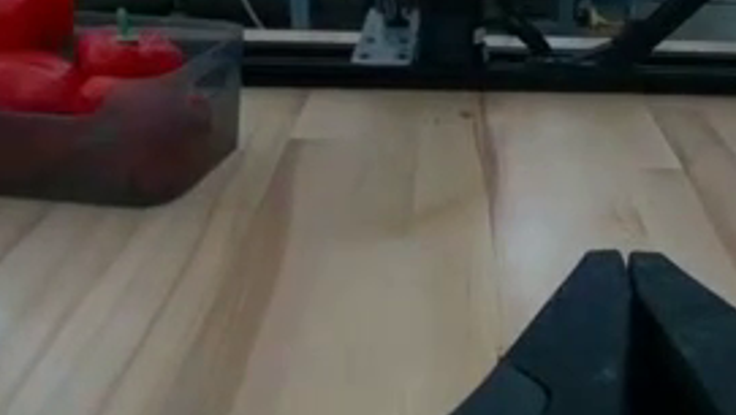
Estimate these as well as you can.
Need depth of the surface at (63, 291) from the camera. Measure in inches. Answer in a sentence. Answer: The surface at (63, 291) sits 18.6 in from the camera.
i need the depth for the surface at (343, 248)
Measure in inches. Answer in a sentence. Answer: Measured from the camera, the surface at (343, 248) is 19.7 in away.
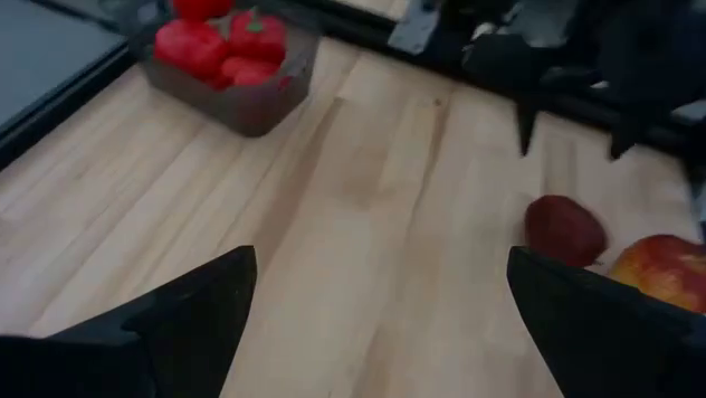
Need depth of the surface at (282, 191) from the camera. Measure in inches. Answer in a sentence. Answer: The surface at (282, 191) sits 14.8 in from the camera.
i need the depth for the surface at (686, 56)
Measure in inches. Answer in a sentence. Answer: Measured from the camera, the surface at (686, 56) is 8.1 in away.
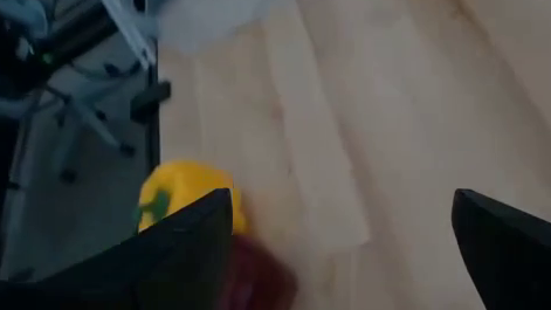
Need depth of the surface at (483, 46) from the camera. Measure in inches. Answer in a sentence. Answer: The surface at (483, 46) sits 11.0 in from the camera.
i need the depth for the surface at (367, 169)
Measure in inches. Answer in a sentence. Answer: Measured from the camera, the surface at (367, 169) is 11.5 in away.
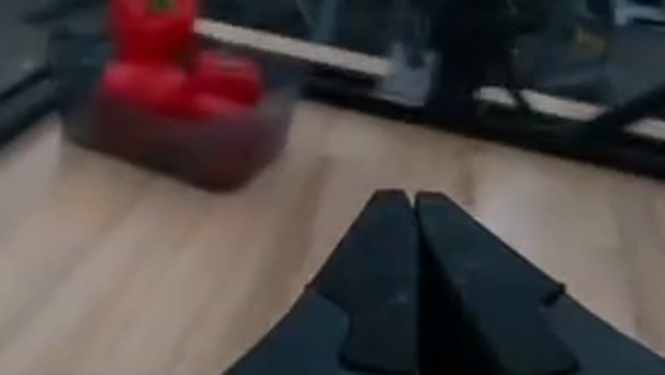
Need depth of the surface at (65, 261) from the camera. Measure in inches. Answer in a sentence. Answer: The surface at (65, 261) sits 21.1 in from the camera.
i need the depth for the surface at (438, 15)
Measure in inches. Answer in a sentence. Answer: Measured from the camera, the surface at (438, 15) is 30.4 in away.
